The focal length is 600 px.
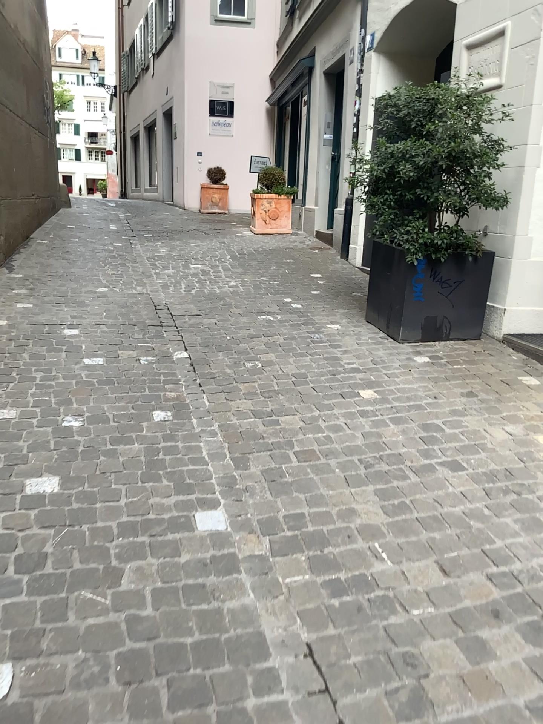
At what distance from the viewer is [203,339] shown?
3982 mm

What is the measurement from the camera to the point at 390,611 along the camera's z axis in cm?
177

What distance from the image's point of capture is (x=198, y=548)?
6.54ft

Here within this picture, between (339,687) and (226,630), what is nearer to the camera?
(339,687)

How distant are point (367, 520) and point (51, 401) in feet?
5.38

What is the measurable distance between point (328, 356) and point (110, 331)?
4.79ft

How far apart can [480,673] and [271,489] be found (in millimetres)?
998

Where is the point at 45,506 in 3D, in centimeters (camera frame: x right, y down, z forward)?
(-79, 54, 212)

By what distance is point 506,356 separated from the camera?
3.79 metres

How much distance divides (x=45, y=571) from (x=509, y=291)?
3380 mm

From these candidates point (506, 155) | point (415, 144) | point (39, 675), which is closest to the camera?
point (39, 675)

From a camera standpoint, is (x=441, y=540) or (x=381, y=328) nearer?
(x=441, y=540)

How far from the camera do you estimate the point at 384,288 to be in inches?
161

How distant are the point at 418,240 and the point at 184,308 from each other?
6.24ft

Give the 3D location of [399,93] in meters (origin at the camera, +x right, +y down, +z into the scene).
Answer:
(0.85, -1.72, 3.97)

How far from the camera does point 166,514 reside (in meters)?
2.15

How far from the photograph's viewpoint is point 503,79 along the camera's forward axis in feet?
13.0

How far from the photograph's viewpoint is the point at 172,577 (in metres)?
1.85

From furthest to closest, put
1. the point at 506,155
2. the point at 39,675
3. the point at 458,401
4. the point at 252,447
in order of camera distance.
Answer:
the point at 506,155 → the point at 458,401 → the point at 252,447 → the point at 39,675

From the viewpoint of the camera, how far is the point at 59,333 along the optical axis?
12.6ft

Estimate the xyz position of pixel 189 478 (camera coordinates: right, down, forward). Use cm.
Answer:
(-32, 49, 240)

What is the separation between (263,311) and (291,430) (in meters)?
2.01
